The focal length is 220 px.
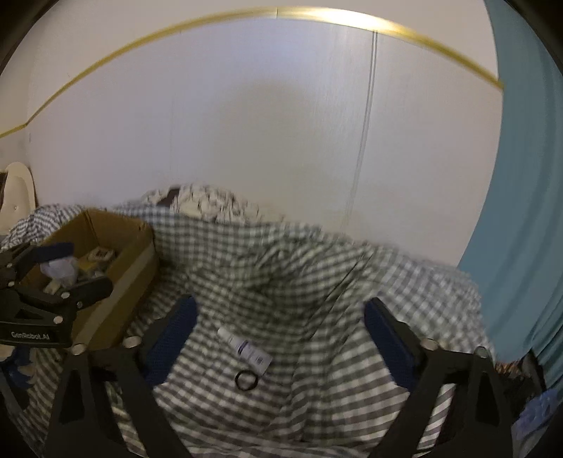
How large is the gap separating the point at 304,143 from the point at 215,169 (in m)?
0.19

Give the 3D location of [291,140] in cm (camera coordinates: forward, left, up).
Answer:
(36.5, -2.2, 17.3)

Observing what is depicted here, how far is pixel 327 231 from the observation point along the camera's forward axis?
43.5cm

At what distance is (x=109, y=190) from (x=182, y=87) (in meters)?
0.39

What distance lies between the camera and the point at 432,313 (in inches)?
9.25

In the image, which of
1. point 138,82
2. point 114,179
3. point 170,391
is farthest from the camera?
point 114,179

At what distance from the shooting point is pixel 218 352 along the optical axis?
1.027 feet

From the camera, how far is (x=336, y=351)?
0.24 meters

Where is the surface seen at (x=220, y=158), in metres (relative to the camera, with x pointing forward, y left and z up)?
(0.402, 0.117, 0.157)

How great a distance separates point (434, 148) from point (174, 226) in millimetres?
519

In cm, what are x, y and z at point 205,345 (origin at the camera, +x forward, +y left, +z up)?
(32.1, 12.6, -18.5)

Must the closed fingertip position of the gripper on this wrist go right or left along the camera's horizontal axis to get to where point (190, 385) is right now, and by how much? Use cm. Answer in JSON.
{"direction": "left", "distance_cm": 13.6}

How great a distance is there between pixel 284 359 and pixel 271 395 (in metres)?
0.07

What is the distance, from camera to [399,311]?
0.774 ft

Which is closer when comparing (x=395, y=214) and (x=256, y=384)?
(x=256, y=384)

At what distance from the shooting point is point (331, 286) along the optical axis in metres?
0.36

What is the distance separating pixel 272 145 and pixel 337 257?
0.775 ft

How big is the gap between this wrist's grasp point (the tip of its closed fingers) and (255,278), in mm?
281

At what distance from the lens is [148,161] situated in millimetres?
430

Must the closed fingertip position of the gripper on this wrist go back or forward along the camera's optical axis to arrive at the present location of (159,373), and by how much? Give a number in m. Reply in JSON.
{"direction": "back", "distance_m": 0.063}

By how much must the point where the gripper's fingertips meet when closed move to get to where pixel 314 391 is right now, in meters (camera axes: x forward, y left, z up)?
(0.098, -0.044, -0.164)

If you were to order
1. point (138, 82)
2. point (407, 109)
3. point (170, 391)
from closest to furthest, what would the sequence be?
1. point (170, 391)
2. point (407, 109)
3. point (138, 82)

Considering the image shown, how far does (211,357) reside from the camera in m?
0.30

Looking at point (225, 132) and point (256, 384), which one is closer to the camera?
point (256, 384)

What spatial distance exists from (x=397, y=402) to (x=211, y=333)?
0.31 m

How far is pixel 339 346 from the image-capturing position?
0.24 meters

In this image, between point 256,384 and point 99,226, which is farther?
point 99,226
